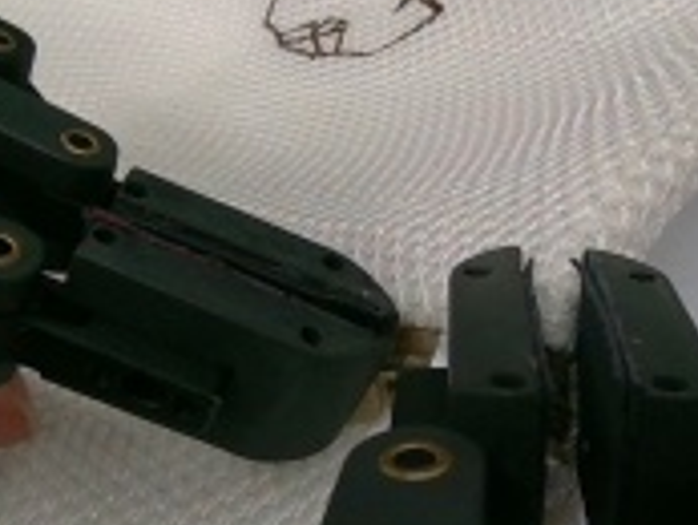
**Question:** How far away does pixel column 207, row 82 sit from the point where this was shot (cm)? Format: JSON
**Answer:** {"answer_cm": 25.2}

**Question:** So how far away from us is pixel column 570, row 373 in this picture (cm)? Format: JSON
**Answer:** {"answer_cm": 9.7}

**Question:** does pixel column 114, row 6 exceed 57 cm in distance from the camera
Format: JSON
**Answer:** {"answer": false}

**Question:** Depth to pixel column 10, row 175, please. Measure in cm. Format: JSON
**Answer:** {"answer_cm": 12.5}

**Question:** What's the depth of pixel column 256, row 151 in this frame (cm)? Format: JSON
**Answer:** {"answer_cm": 22.4}

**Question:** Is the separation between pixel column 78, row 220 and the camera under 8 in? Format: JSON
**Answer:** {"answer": true}

